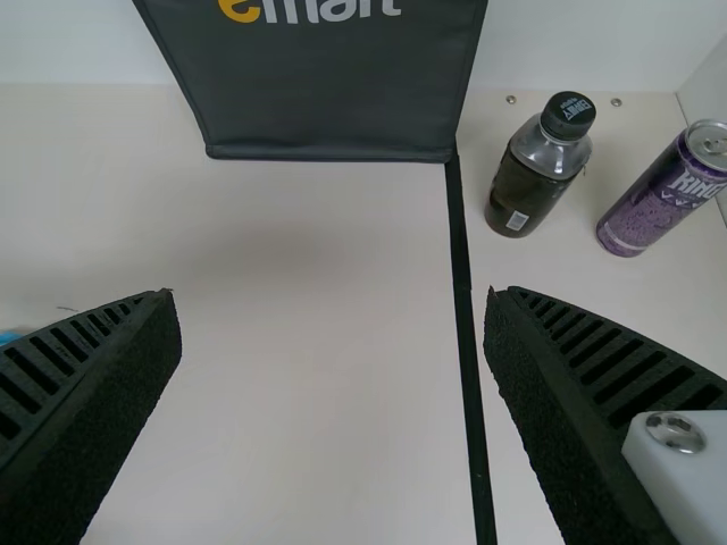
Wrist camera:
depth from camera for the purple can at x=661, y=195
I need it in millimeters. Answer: The camera sees the purple can at x=661, y=195 at a depth of 401 millimeters.
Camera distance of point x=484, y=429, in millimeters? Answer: Point x=484, y=429 has a depth from the camera of 413 millimeters.
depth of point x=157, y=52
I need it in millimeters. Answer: From the viewpoint of this photo, point x=157, y=52 is 552 millimeters away.
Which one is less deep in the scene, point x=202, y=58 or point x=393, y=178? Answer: The nearer to the camera, of point x=202, y=58 and point x=393, y=178, is point x=202, y=58.
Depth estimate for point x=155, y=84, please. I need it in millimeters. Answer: From the lens, point x=155, y=84 is about 590 millimeters away.
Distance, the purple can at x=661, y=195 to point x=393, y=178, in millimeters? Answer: A straight line from the purple can at x=661, y=195 to point x=393, y=178 would be 272 millimeters long.
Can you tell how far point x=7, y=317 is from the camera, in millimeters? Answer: In this image, the depth of point x=7, y=317 is roughly 450 millimeters.
